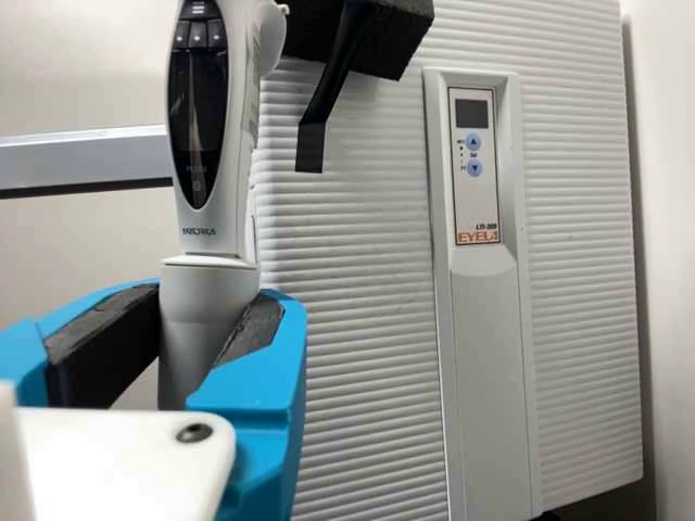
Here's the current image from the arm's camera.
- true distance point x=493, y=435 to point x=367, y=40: 12.1 inches
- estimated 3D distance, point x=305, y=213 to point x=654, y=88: 13.0 inches
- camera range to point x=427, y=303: 14.2 inches
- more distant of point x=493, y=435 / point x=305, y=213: point x=493, y=435
